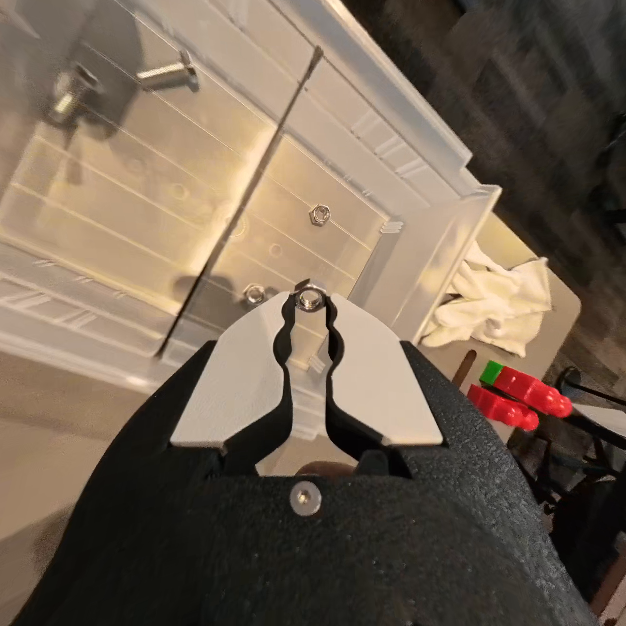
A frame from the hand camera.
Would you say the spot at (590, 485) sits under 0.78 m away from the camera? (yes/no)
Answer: no
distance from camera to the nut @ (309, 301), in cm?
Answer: 14.2 cm
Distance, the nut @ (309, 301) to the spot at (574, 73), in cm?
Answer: 213.1 cm
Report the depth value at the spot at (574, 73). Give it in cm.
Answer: 131.9 cm
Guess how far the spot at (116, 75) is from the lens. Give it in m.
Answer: 0.179 m
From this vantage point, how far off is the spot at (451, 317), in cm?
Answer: 29.2 cm
